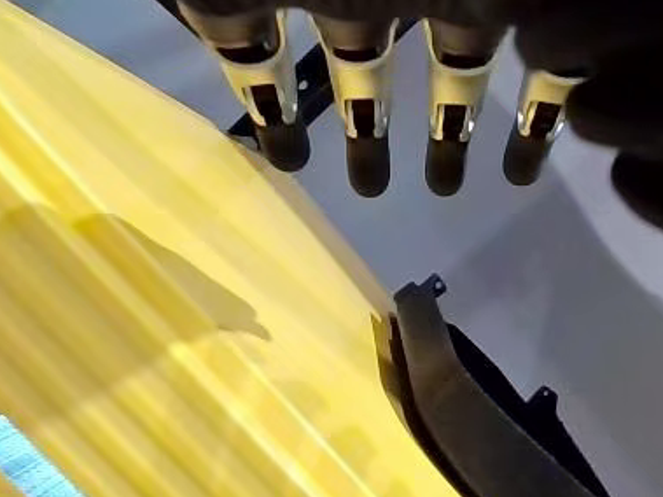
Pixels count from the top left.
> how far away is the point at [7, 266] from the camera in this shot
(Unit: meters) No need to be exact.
0.12 m
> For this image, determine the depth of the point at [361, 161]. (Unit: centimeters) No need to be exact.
19 cm
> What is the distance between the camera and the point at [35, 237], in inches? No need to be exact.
5 in
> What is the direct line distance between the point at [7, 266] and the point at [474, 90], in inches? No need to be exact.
5 in
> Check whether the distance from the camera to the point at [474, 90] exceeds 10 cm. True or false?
true
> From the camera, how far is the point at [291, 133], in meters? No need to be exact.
0.17 m
